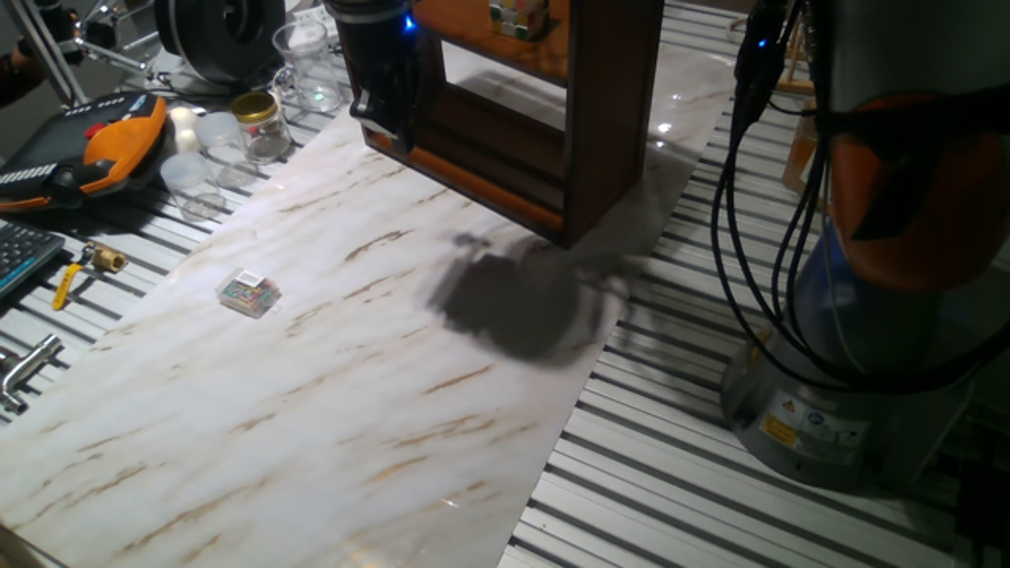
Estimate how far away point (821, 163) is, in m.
0.530
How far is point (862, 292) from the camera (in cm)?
53.9
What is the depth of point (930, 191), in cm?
47.4
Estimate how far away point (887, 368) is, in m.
0.654
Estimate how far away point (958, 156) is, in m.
0.462
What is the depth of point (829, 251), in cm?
54.9
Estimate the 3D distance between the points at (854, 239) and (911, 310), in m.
0.068
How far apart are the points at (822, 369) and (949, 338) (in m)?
0.114
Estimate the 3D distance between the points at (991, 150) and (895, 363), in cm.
25.2
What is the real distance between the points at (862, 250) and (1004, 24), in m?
0.161
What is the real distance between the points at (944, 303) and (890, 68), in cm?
17.1
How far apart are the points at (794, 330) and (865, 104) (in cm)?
27.0
